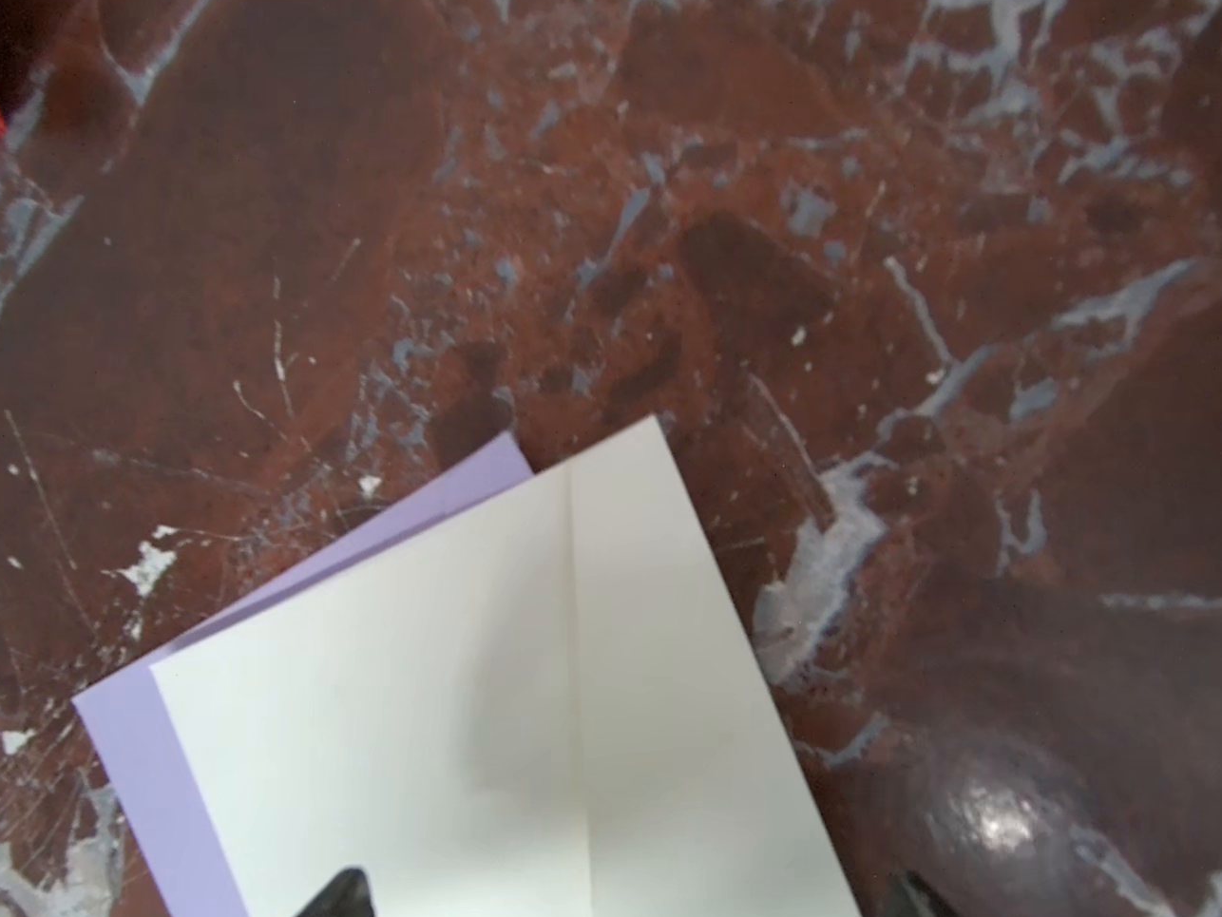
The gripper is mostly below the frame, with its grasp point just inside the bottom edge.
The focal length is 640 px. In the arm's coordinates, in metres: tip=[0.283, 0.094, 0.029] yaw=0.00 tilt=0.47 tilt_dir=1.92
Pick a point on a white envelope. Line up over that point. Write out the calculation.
White envelope: pixel (520, 746)
Where the gripper would land: (646, 825)
Gap right in the picture ≈ -0.024 m
Gap up in the picture ≈ 0.012 m
Picture right, in the arm's axes = (cos(yaw), sin(yaw)) = (cos(0.00), sin(0.00)) = (1.000, 0.000)
Picture up, in the arm's axes = (-sin(yaw), cos(yaw)) = (0.000, 1.000)
Move = gap right × picture right + gap up × picture up = -0.024 × (1.000, 0.000) + 0.012 × (0.000, 1.000) = (-0.024, 0.012) m
New position = tip + move = (0.283, 0.094) + (-0.024, 0.012) = (0.259, 0.106) m
Length of the move = √((-0.024)² + 0.012²) = 0.027 m
Already lined up (within 0.02 m)? 0.027 ≥ 0.02, so no
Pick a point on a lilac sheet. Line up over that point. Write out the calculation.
Lilac sheet: pixel (164, 746)
Where the gripper would land: (646, 825)
Gap right in the picture ≈ -0.101 m
Gap up in the picture ≈ 0.007 m
Picture right, in the arm's axes = (cos(yaw), sin(yaw)) = (cos(0.00), sin(0.00)) = (1.000, 0.000)
Picture up, in the arm's axes = (-sin(yaw), cos(yaw)) = (0.000, 1.000)
Move = gap right × picture right + gap up × picture up = -0.101 × (1.000, 0.000) + 0.007 × (0.000, 1.000) = (-0.101, 0.007) m
New position = tip + move = (0.283, 0.094) + (-0.101, 0.007) = (0.182, 0.101) m
Length of the move = √((-0.101)² + 0.007²) = 0.101 m
Already lined up (within 0.02 m)? 0.101 ≥ 0.02, so no
